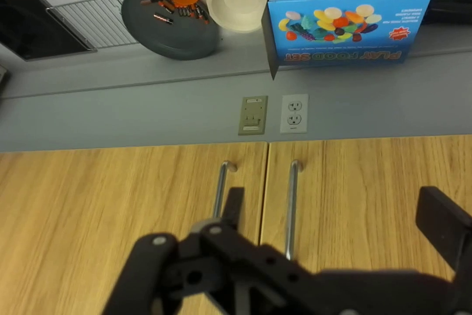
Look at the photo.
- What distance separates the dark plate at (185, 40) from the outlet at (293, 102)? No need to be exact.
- 37cm
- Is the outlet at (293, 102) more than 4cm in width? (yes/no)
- yes
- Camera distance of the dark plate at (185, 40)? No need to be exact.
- 92cm
